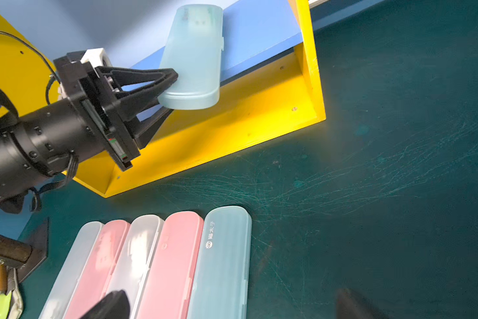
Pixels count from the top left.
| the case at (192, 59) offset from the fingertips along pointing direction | 9.6 in |
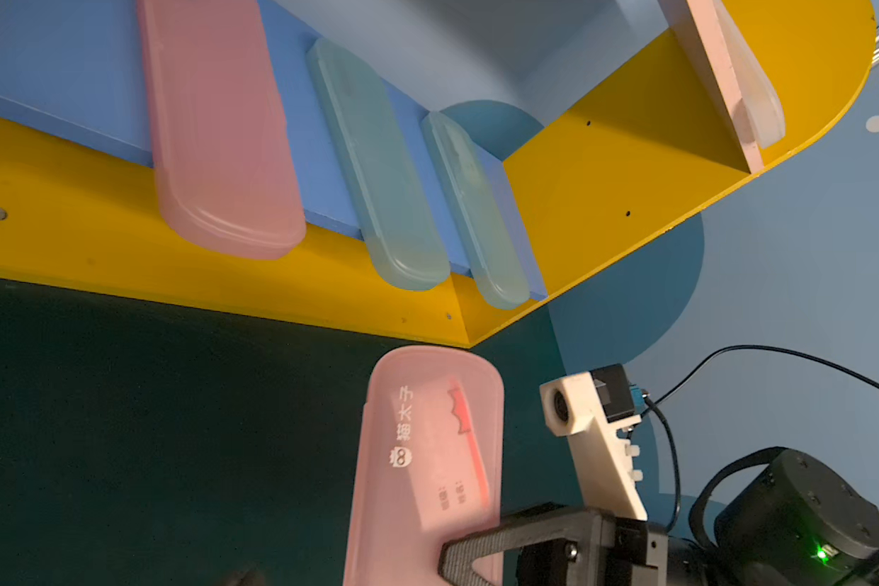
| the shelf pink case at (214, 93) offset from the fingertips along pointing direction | 9.1 in |
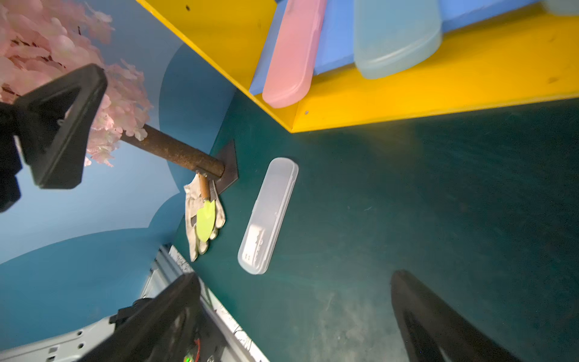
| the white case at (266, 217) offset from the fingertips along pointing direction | 10.5 in |
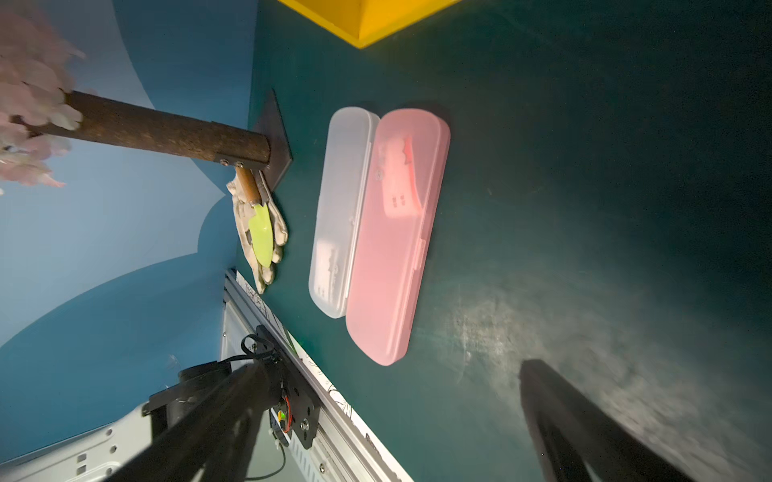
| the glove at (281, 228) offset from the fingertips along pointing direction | 12.3 in |
